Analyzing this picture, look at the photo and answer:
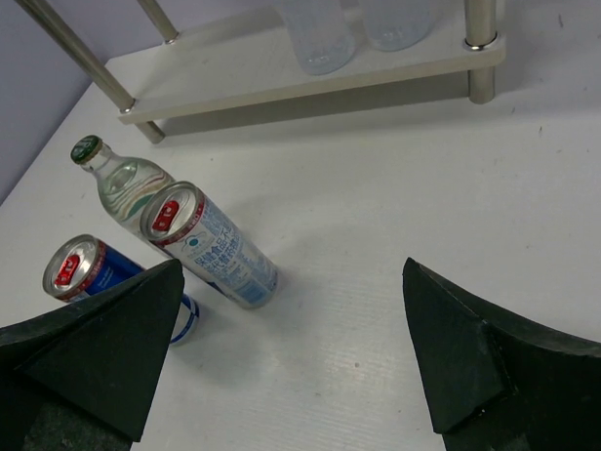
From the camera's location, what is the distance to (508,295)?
284 mm

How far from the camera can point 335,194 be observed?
15.79 inches

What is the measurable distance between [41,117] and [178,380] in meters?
0.676

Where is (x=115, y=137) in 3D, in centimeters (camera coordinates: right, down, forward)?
(-31.7, -15.1, 65.8)

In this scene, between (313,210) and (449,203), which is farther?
(313,210)

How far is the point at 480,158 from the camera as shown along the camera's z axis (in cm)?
35.6

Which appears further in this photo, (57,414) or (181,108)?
(181,108)

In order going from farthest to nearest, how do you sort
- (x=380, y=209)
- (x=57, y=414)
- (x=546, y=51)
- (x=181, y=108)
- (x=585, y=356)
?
(x=181, y=108) > (x=546, y=51) > (x=380, y=209) > (x=57, y=414) > (x=585, y=356)

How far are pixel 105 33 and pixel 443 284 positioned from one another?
94.5 cm

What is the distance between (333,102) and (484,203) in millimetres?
235

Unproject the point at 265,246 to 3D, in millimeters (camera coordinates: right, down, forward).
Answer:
(-36, 22, 400)

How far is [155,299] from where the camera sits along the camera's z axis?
0.125m

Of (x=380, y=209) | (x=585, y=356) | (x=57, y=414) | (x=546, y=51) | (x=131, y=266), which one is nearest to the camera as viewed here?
(x=585, y=356)

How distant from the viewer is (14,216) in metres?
0.650

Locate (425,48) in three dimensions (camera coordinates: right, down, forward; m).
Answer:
(0.122, -0.172, 0.370)

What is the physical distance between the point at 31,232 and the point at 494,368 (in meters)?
0.695

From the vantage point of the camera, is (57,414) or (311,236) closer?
(57,414)

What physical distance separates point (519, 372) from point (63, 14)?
1026 millimetres

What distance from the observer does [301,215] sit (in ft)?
1.325

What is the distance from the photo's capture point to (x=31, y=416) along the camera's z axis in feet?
0.232

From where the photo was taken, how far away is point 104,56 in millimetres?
878

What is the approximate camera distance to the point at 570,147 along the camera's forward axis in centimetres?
32.6

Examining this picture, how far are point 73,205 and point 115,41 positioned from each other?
1.456ft
